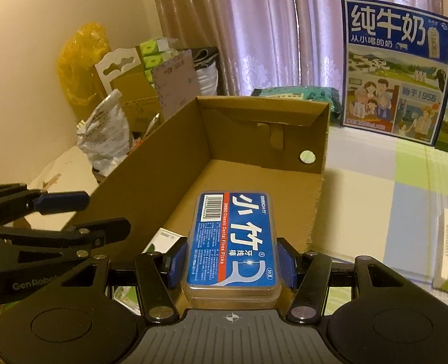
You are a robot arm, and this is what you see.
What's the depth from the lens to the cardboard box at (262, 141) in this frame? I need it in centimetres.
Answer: About 37.6 centimetres.
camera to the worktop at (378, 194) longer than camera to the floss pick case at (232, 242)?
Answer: Yep.
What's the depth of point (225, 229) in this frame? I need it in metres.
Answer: About 0.132 metres.
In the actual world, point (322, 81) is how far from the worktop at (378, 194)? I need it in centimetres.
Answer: About 117.9 centimetres.
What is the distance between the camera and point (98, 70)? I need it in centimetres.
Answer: About 105.9 centimetres.
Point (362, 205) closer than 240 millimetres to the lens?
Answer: Nope.
